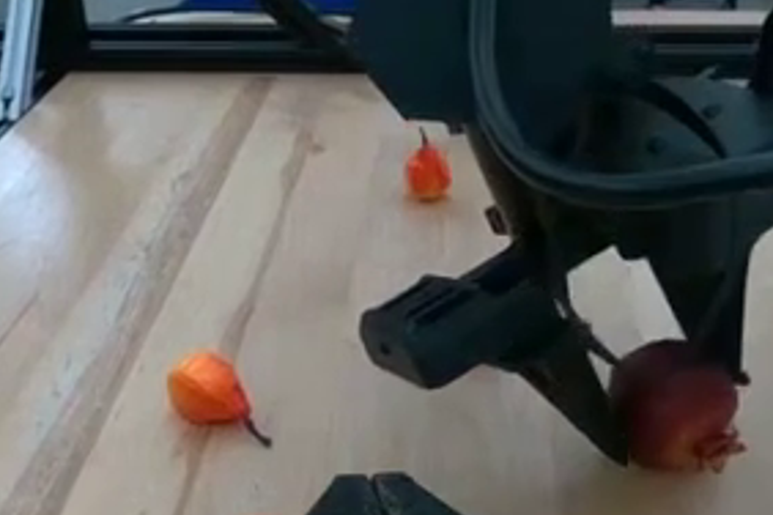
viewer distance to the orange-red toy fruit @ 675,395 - 33.1 centimetres.
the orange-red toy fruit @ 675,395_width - 4.2 centimetres.
